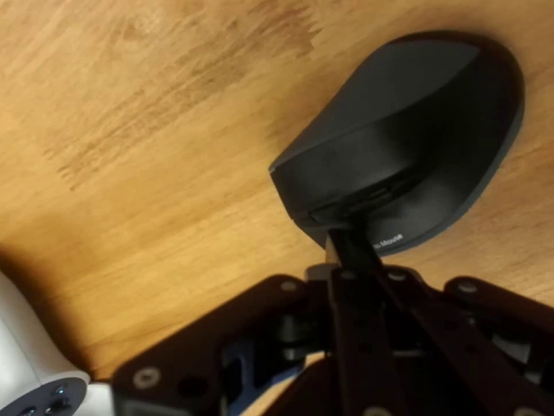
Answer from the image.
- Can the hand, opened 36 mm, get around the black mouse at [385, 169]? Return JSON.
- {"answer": false}
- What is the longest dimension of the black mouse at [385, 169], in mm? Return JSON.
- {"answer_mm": 99}
